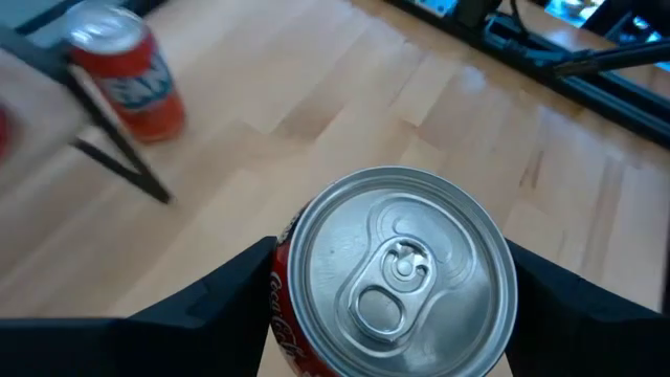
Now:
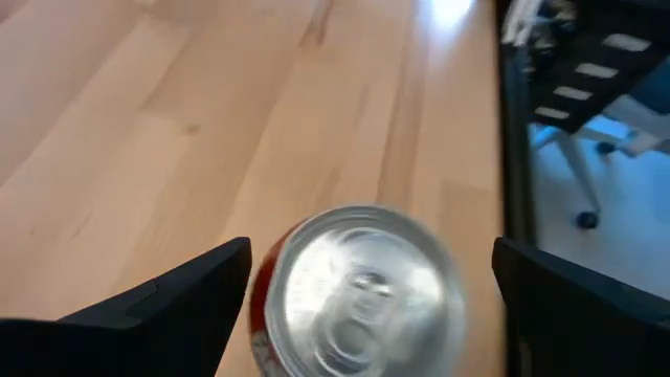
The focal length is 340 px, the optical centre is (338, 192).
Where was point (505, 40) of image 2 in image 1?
out of view
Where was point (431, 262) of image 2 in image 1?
moved
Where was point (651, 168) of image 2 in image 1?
out of view
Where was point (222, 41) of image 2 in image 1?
[467, 169]
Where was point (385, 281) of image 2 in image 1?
moved
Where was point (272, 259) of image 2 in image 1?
on the gripper
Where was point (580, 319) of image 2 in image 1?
on the gripper
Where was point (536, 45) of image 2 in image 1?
out of view
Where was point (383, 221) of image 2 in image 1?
moved
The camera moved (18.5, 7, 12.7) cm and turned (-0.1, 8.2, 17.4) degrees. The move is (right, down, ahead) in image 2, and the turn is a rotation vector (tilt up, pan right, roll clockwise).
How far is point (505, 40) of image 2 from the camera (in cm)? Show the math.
In image 1: out of view, so can't triangulate
Depth by eye ≈ 35.2 cm
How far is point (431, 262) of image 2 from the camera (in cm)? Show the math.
In image 1: it moved, so can't triangulate
Depth by eye ≈ 9.5 cm
